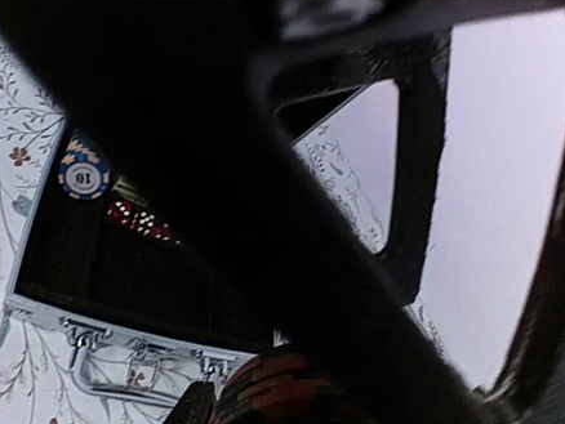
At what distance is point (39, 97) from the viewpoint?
0.35m

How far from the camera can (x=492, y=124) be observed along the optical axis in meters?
0.49

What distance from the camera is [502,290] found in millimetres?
480

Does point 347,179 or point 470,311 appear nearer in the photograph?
point 470,311

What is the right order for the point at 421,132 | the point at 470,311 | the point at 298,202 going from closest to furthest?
the point at 298,202 → the point at 421,132 → the point at 470,311

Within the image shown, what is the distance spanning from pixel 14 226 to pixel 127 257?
89 millimetres

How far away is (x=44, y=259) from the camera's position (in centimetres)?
26.4

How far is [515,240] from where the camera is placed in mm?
469

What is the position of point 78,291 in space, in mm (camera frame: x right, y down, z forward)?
(-137, 55, 270)

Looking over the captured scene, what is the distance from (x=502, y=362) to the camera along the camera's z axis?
47.6cm

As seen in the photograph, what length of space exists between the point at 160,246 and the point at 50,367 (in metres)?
0.13

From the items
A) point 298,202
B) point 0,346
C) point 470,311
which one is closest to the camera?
point 298,202

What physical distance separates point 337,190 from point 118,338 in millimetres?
374

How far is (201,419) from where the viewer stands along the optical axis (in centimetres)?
7.2

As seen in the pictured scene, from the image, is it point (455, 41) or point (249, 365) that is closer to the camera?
point (249, 365)

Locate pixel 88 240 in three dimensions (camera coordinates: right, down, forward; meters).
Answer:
(-0.143, 0.023, 0.303)

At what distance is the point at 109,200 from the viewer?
0.33 m

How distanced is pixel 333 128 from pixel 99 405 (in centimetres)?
52.0

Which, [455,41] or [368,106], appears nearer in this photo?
[455,41]

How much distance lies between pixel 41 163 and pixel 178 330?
0.18m

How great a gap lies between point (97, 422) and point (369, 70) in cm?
26.5

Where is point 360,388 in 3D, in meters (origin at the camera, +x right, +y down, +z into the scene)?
(0.007, 0.017, 0.039)

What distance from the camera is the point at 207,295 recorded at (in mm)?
346
